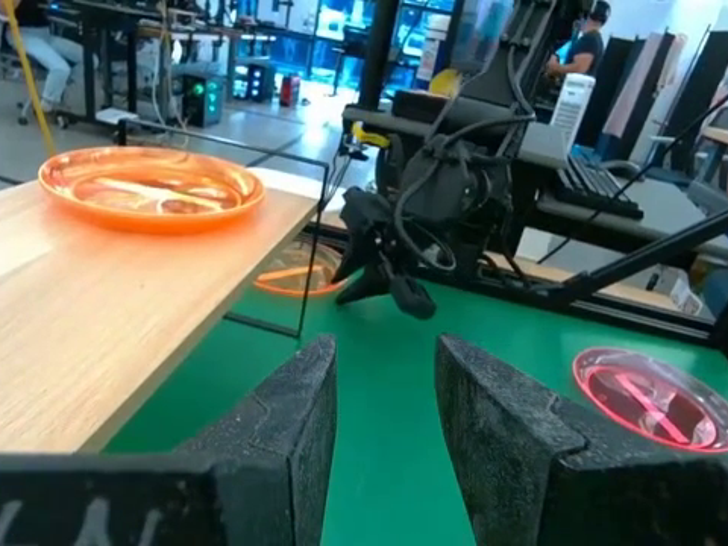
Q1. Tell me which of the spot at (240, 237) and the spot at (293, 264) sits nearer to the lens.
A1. the spot at (240, 237)

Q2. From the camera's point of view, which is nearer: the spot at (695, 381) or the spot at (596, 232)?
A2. the spot at (695, 381)

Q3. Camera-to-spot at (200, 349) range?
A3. around 453 mm

